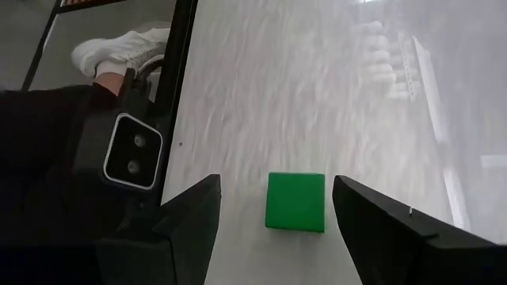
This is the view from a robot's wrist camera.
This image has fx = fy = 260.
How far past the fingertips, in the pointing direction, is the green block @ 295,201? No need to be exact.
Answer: Roughly 0.02 m ahead of the tips.
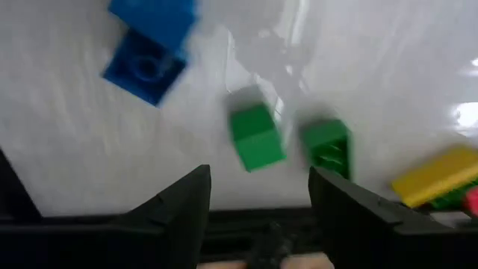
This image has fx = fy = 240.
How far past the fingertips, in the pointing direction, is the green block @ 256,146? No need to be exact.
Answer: Roughly 0.04 m ahead of the tips.
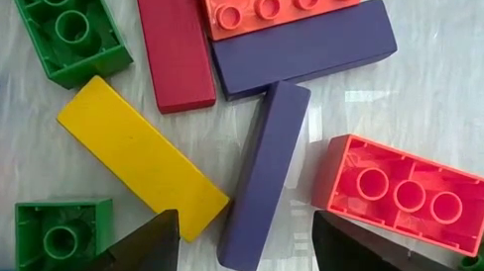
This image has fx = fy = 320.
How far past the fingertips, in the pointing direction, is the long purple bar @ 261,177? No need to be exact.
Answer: Roughly 0.02 m ahead of the tips.
